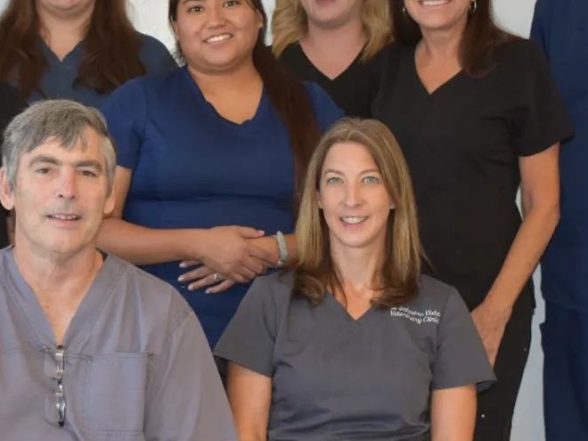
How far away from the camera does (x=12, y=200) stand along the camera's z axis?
208 centimetres

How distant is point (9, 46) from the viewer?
2756mm

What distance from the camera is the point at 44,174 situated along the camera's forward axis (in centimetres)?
202

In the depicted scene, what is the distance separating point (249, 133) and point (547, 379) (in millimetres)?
1127

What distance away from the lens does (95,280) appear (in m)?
2.10

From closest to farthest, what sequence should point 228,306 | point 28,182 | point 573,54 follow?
point 28,182
point 228,306
point 573,54

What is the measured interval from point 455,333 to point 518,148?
1.93 ft

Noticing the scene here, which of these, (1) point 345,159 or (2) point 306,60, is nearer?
(1) point 345,159

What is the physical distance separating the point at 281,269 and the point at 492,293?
0.53 meters

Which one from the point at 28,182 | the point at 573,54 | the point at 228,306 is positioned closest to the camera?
the point at 28,182

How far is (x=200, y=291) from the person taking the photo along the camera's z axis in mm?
2550

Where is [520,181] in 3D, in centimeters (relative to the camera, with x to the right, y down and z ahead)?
(49, -8, 282)

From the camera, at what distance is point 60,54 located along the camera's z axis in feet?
9.22

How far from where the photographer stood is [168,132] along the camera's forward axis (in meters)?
2.55

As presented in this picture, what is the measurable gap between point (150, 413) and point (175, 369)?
0.28ft

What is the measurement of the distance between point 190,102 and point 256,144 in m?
0.16

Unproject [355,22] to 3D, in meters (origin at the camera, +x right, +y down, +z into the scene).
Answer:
(0.14, -0.46, 3.03)

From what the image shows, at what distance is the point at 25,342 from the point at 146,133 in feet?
2.22

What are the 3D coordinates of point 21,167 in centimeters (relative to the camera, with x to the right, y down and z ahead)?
(-44, -9, 204)

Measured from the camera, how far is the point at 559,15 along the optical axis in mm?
3134

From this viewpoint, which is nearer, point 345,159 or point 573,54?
point 345,159

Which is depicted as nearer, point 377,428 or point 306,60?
point 377,428

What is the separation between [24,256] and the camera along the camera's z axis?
6.80ft
